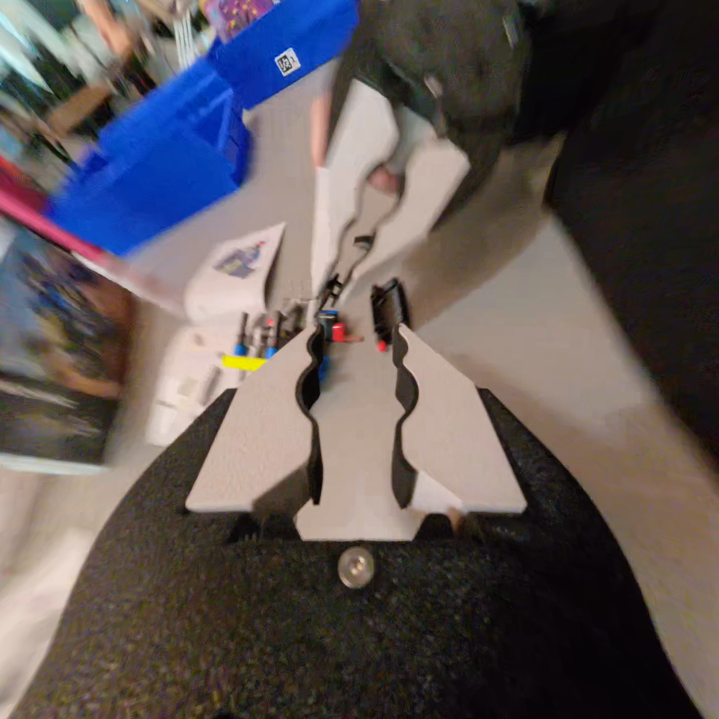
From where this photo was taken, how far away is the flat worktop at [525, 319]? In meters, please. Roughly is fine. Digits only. 0.20
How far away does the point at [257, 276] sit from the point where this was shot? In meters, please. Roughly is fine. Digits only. 0.32
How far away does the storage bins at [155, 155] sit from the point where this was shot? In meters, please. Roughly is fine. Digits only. 0.39
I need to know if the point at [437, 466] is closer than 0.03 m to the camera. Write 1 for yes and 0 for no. 0
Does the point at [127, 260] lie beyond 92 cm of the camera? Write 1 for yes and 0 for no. 0
